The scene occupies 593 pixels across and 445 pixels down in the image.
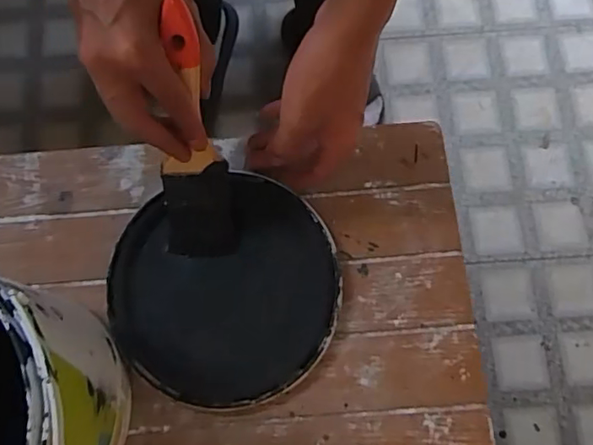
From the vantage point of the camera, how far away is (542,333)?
918 mm

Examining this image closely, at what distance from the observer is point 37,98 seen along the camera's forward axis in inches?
38.58

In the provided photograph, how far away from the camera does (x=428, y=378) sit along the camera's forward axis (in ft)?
1.470

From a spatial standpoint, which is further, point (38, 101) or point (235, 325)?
point (38, 101)

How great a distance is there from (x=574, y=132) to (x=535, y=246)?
216 millimetres

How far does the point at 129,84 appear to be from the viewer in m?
0.349

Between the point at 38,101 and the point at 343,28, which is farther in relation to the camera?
the point at 38,101

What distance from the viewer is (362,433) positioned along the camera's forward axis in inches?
17.26

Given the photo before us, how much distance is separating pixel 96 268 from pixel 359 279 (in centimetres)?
21.2

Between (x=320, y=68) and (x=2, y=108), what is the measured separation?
81.9 cm

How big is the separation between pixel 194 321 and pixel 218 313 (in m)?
0.019

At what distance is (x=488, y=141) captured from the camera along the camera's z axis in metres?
0.989

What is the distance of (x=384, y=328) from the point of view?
17.98 inches

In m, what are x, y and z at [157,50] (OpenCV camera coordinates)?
(-0.086, -0.106, 0.345)

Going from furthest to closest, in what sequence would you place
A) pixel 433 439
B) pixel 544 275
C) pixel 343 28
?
pixel 544 275 > pixel 433 439 > pixel 343 28

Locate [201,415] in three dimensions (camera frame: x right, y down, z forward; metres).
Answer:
(-0.072, 0.144, 0.440)

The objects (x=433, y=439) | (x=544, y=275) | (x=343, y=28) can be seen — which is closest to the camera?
(x=343, y=28)

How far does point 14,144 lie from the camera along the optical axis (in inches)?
38.02

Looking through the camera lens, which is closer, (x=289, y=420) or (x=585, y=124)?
(x=289, y=420)

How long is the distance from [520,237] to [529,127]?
190 mm

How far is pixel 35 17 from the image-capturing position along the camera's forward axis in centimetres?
101.4

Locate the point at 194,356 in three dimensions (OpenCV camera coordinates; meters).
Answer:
(-0.079, 0.101, 0.444)

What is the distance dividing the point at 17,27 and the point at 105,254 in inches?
29.69
